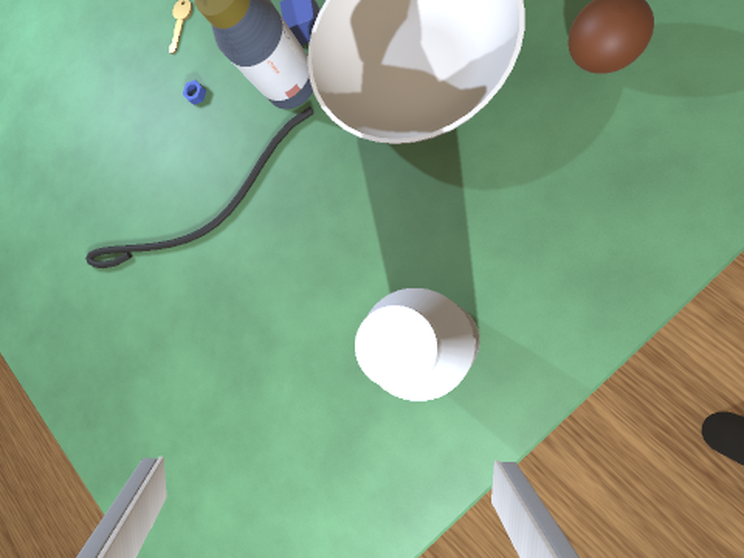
Q1. Is the ball located at the right of the gripper, in this picture?
A1. Yes.

Q2. From the wrist camera view, is the cube on the gripper's left side?
A2. Yes.

Q3. if the hand moves 30 millimetres straight ahead, does it still fall short of the bottle at pixel x=414, y=344
A3. Yes.

Q4. Where does the bowl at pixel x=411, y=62 sit laterally compared with the fingertips? Tell me briefly.
A4. Looks like 58 millimetres to the right.

Q5. how far in front of the tool tip is the nut, along the approach
Tell me briefly.
A5. 314 millimetres in the pointing direction.

